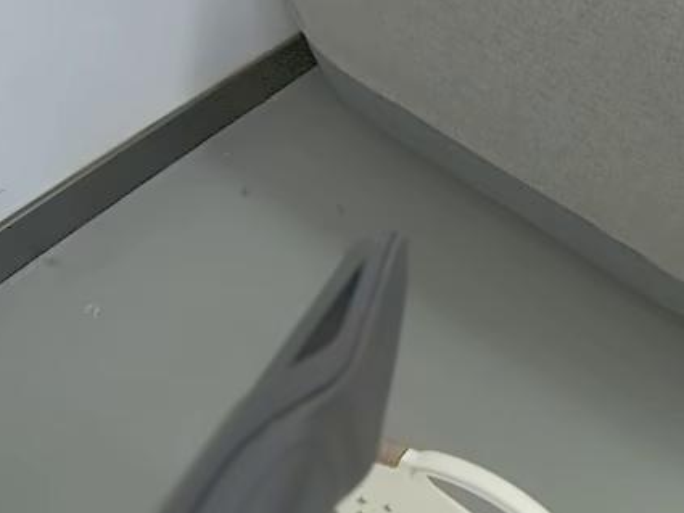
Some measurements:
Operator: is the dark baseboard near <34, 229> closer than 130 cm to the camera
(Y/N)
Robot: Y
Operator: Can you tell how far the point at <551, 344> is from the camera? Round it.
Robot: approximately 58 cm
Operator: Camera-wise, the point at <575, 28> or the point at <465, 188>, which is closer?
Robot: the point at <575, 28>
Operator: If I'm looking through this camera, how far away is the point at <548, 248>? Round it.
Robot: approximately 63 cm
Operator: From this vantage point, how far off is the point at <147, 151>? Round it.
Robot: approximately 65 cm
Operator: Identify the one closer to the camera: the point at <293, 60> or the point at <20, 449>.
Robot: the point at <20, 449>
